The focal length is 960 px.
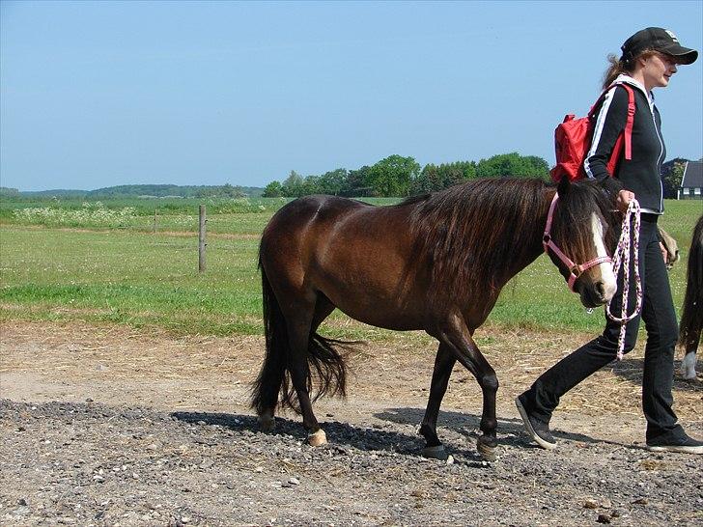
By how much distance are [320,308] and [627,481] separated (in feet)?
8.02

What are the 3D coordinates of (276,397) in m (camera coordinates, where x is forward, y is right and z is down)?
(6.89, -0.54, 0.96)

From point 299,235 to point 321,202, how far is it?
30 cm

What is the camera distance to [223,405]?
7945 mm

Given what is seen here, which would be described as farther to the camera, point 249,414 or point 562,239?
point 249,414

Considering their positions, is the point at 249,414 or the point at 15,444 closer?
the point at 15,444

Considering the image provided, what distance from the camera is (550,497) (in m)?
5.02

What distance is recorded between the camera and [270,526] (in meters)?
4.52

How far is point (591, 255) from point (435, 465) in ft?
5.09

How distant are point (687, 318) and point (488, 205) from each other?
433 centimetres

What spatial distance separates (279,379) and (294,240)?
1075mm

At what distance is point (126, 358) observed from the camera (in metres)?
10.0

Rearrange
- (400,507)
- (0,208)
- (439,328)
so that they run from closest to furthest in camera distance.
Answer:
(400,507), (439,328), (0,208)

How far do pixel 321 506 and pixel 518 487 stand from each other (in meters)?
1.11

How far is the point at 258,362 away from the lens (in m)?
9.75

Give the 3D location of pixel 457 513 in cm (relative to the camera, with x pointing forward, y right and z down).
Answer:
(475, 52, 124)

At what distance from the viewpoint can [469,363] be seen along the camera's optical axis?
5.64m

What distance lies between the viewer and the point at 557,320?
12.0 meters

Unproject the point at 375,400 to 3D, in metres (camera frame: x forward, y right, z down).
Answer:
(8.14, 0.20, 1.16)

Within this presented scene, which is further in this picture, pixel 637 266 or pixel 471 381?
pixel 471 381

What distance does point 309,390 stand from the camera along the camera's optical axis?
22.2 ft

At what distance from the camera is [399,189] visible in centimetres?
941

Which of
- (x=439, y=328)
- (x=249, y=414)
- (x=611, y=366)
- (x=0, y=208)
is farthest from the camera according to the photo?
(x=0, y=208)
